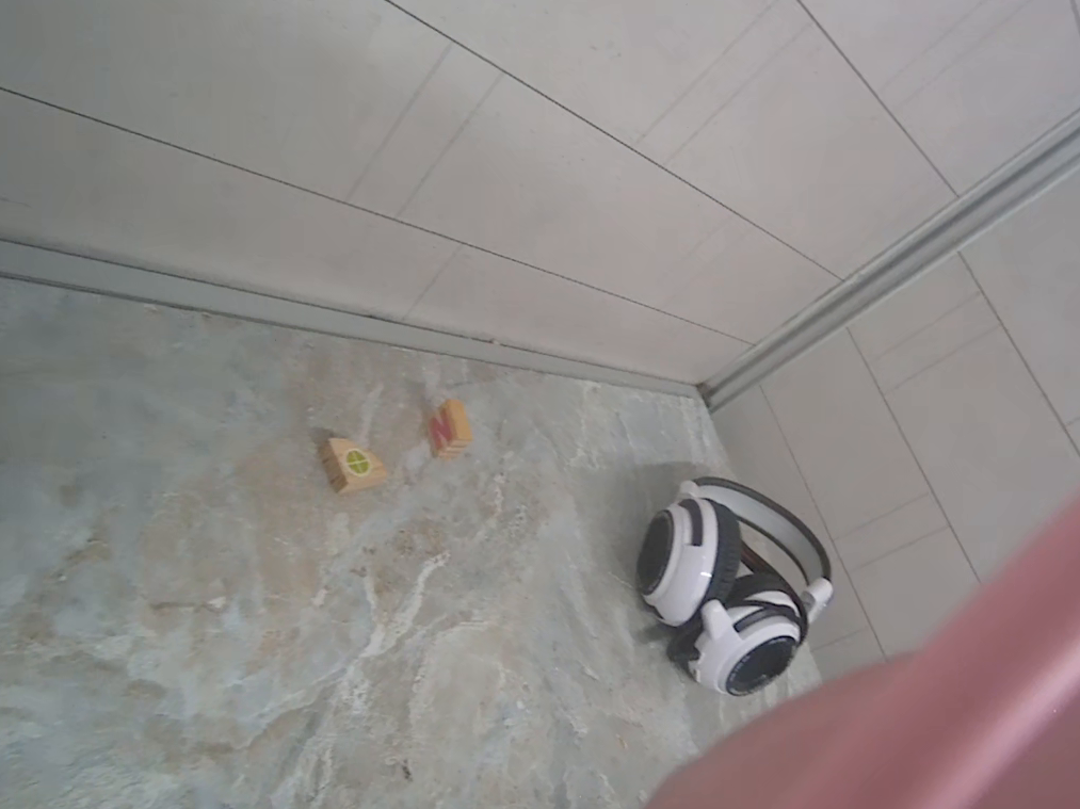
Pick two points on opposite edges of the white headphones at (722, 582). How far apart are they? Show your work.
Real size ≈ 14.8 cm
Edge pixels: (646, 534), (806, 636)
Size in pixels = √((806 - 646)² + (636 - 534)²) = 190 px
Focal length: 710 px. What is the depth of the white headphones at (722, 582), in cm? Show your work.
Distance = focal length · real size / size in pixels = 710 · 14.8 / 190 = 55.3 cm
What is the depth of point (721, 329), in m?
0.806
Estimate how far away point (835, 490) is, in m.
0.834
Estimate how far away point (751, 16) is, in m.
0.443
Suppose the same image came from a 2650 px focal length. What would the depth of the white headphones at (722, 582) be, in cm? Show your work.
Distance = focal length · real size / size in pixels = 2650 · 14.8 / 190 = 206.4 cm
